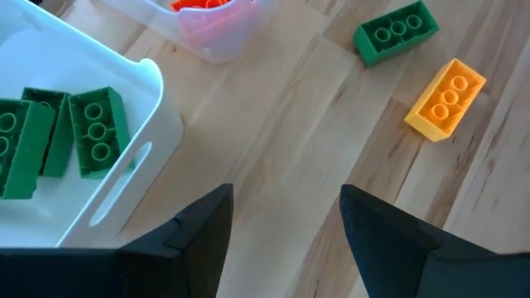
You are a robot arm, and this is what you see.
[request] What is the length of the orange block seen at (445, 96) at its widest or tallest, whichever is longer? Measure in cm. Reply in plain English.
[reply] It comes to about 6.8 centimeters.
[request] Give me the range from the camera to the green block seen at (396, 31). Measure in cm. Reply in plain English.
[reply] The camera is 23.6 centimeters from the green block seen at (396, 31).
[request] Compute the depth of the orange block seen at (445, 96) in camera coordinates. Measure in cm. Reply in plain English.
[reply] About 22.5 centimeters from the camera.
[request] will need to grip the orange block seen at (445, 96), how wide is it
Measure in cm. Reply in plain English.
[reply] 3.6 centimeters, roughly.
